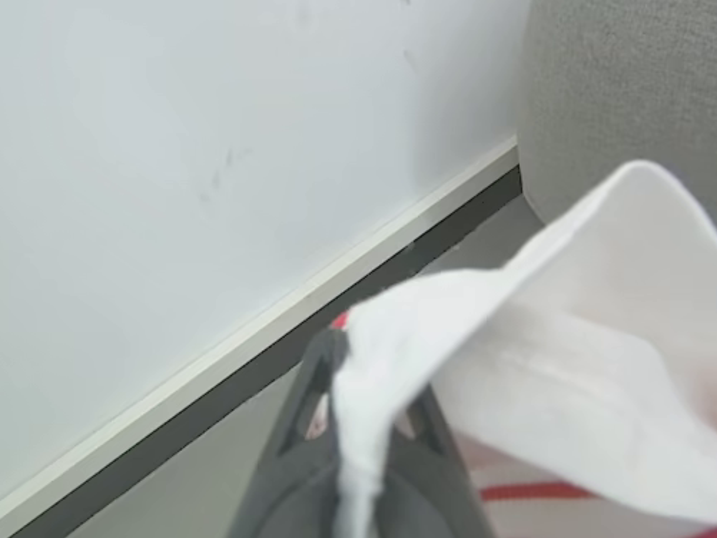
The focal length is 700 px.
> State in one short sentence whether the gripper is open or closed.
The gripper looks closed on some white fabric.
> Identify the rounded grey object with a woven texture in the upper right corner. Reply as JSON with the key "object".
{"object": "grey fabric-covered item, possibly upholstered furniture"}
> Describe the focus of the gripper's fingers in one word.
Blurry
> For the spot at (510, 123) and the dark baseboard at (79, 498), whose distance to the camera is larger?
spot at (510, 123)
